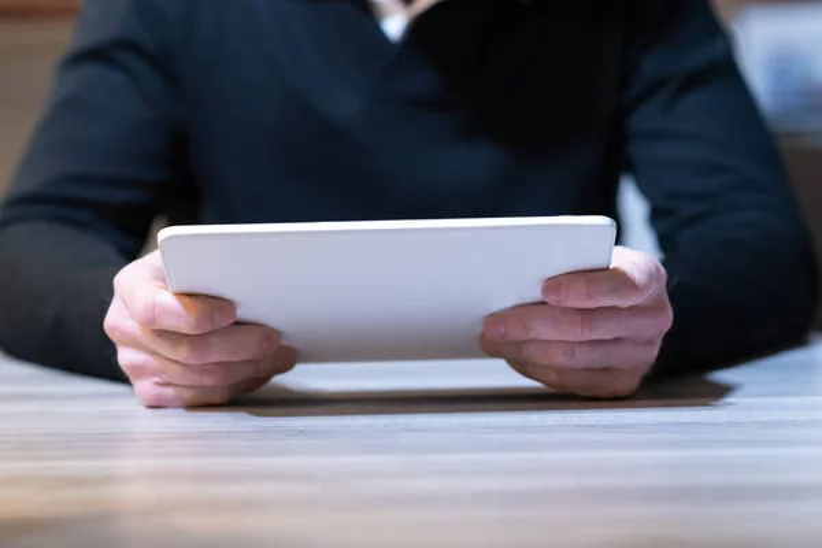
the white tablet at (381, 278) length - 0.237 metres.
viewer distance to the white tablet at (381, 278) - 0.828 metres.
